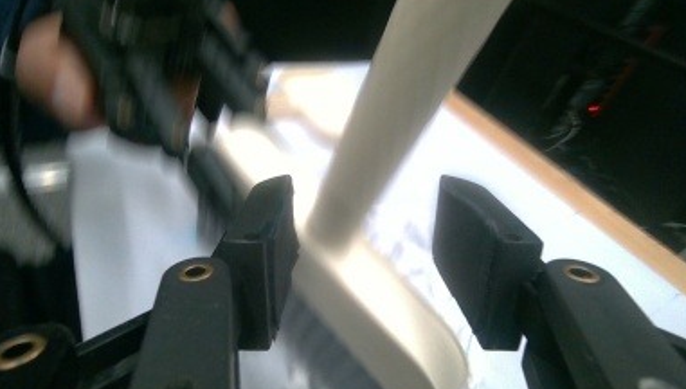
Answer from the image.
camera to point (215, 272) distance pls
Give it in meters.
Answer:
About 0.066 meters.
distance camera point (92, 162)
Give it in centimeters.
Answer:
About 34.1 centimeters.
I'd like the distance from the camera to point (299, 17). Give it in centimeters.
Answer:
About 98.4 centimeters.
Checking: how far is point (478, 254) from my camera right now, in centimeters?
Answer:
About 8.2 centimeters.
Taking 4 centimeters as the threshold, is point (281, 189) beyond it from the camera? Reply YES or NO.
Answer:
YES.
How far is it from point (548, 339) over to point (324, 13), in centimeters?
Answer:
About 106.6 centimeters.
